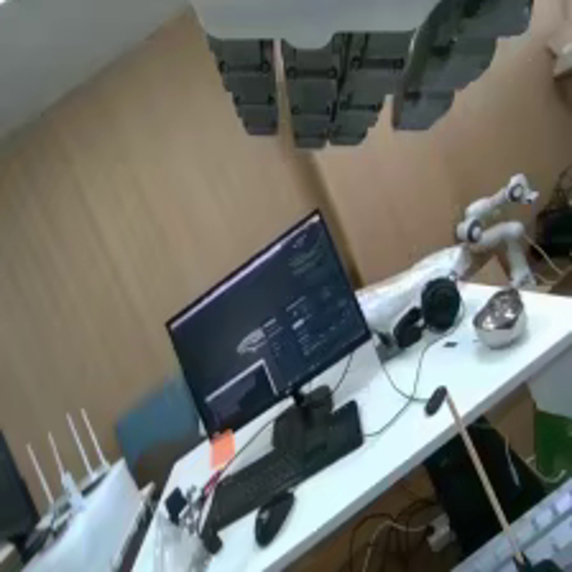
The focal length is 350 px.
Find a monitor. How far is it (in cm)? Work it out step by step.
Pixel: (292, 310)
Edges: (188, 381), (346, 273)
Span in the image = sqrt((346 - 188)^2 + (381 - 273)^2) = 191 px
True span: about 53.9 cm
Distance = focal length * true span / span in the image = 350 * 53.9 / 191 = 98.8 cm
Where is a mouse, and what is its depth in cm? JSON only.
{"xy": [271, 517], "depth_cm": 72.4}
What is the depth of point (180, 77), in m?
2.63
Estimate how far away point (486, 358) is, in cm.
78.2
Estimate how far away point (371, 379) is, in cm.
101.9
